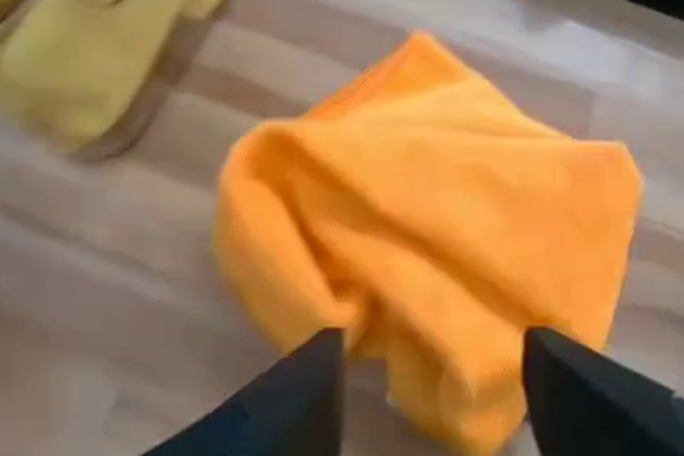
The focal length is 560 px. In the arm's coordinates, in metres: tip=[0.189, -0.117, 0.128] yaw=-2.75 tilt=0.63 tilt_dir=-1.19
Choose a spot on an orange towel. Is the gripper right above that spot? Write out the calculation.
Orange towel: pixel (425, 221)
Where the gripper would land: (408, 382)
Gap right in the image ≈ 0.007 m
Gap up in the image ≈ 0.062 m
Image right, in the arm's axes = (cos(yaw), sin(yaw)) = (cos(-2.75), sin(-2.75)) = (-0.924, -0.382)
Image up, in the arm's axes = (-sin(yaw), cos(yaw)) = (0.382, -0.924)
Move = gap right × image right + gap up × image up = 0.007 × (-0.924, -0.382) + 0.062 × (0.382, -0.924) = (0.017, -0.060) m
New position = tip + move = (0.189, -0.117) + (0.017, -0.060) = (0.206, -0.177) m
Length of the move = √(0.017² + (-0.060)²) = 0.062 m
Lined up (within 0.02 m)? 0.062 ≥ 0.02, so no
